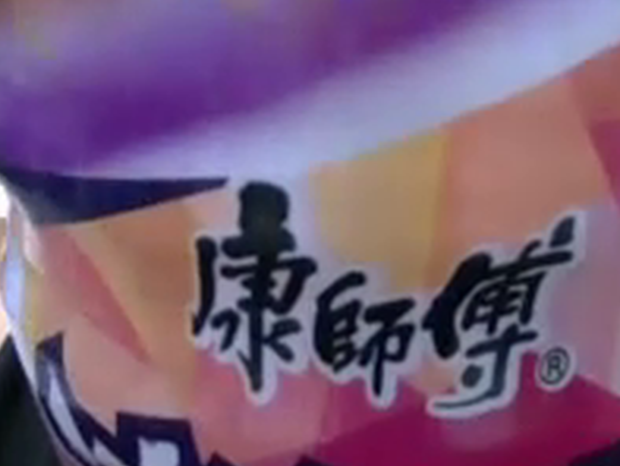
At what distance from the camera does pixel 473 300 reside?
2.69 inches

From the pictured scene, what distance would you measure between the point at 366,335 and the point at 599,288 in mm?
16

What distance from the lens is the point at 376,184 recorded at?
63 mm

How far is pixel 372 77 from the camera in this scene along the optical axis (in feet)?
0.196

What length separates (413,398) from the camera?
71 millimetres

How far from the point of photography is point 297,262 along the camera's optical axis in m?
0.066

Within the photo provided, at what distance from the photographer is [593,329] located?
0.071m

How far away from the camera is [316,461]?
0.072 m

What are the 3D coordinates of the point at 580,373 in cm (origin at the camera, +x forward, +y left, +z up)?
(7.3, -1.9, -1.0)

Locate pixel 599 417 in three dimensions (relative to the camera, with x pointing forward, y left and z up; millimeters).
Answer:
(75, -21, -13)

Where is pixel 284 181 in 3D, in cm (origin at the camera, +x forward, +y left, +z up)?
(6.3, 0.2, 0.3)

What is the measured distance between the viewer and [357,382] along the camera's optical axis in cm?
7.0

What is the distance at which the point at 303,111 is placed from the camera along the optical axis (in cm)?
6.1
